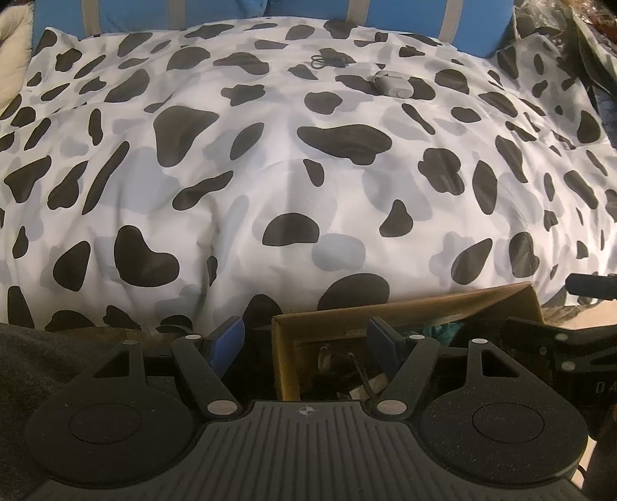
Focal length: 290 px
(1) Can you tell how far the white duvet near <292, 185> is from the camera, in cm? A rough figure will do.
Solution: ~26 cm.
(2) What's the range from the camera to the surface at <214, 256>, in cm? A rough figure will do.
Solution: ~24 cm.
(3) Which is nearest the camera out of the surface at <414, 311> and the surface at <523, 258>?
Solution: The surface at <414, 311>.
